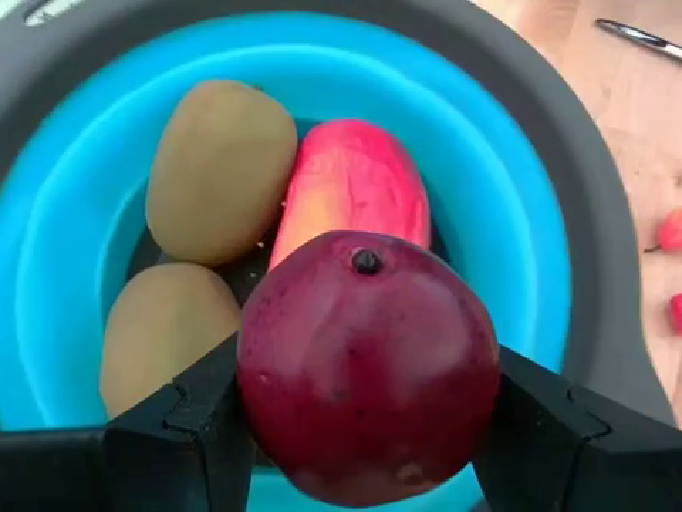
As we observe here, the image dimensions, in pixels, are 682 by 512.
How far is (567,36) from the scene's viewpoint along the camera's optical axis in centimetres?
43.1

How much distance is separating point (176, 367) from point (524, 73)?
0.133m

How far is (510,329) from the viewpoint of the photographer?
0.145m

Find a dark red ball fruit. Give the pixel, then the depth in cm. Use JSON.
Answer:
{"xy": [368, 366], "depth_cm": 6.8}

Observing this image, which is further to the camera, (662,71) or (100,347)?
(662,71)

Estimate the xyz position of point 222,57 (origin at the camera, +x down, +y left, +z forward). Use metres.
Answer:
(-0.076, 0.045, 0.173)

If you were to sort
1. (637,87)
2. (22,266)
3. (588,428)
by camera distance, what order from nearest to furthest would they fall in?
(588,428) < (22,266) < (637,87)

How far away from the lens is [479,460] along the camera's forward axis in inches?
3.47

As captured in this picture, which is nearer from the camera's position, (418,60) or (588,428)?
(588,428)

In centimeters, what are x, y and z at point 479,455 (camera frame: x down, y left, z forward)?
(3.8, -2.6, 8.8)

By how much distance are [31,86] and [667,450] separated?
0.593 feet

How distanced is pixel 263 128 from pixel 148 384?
0.295 feet

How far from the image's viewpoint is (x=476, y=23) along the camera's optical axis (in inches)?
5.73

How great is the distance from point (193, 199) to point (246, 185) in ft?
0.063

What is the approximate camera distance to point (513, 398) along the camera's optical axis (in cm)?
7.6

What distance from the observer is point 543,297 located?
14.0cm

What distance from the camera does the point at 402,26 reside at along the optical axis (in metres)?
0.159

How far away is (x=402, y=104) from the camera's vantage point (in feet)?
0.563
